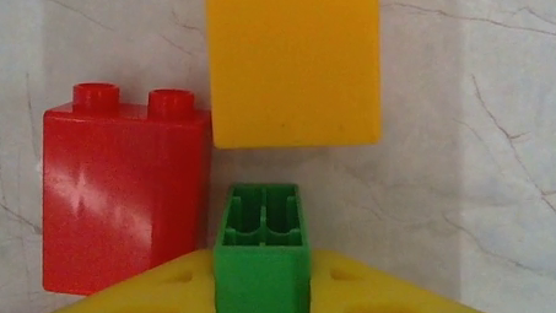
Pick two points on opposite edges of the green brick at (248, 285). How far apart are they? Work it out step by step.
True size ≈ 1.5 cm
Edges: (215, 285), (308, 285)
Size in pixels = 308 - 215 = 93 px
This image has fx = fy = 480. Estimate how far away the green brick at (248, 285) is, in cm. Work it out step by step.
Depth = focal length × true size / size in pixels = 480 × 1.5 / 93 = 7.7 cm
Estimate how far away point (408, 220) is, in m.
0.106
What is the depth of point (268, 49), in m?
0.088
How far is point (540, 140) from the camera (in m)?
0.102
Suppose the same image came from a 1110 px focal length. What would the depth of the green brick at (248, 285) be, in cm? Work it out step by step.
Depth = focal length × true size / size in pixels = 1110 × 1.5 / 93 = 17.9 cm
